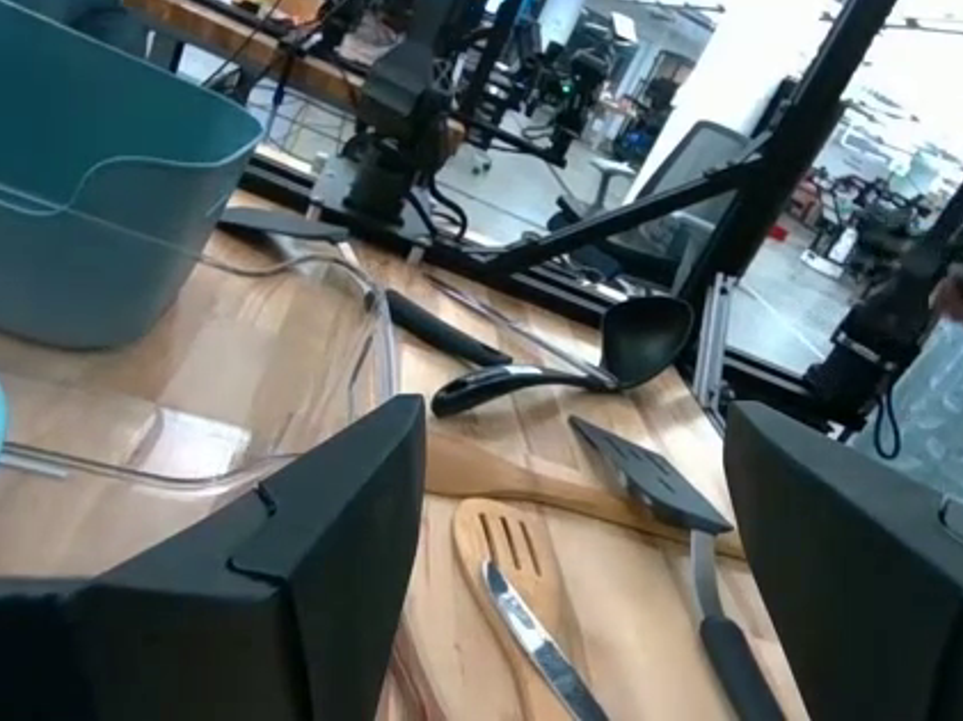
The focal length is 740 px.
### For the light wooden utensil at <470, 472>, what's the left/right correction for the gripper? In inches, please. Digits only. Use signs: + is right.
-1.4

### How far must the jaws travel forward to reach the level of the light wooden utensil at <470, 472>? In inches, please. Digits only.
10.6

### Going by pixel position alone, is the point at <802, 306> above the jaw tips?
yes

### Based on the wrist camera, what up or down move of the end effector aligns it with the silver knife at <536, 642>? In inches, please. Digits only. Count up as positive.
-7.4

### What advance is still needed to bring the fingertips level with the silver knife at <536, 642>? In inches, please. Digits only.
6.2

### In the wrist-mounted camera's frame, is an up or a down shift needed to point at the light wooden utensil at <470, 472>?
down

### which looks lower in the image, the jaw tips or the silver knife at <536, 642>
the silver knife at <536, 642>

